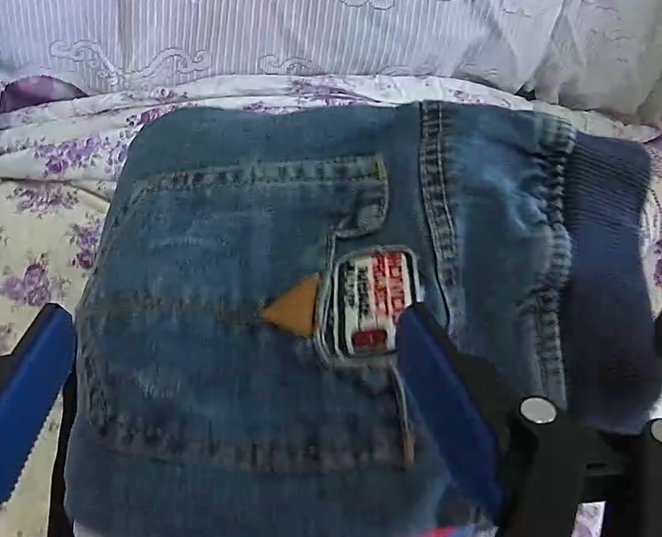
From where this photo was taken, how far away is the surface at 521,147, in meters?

I'd estimate 0.185 m.

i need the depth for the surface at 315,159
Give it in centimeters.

The depth is 19.7 cm.

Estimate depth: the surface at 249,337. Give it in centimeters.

It's about 16.6 cm away.

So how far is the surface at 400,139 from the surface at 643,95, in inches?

~24.3 in

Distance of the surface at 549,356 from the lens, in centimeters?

Depth: 17.1 cm.

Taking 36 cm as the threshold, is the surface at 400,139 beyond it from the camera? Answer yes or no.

no

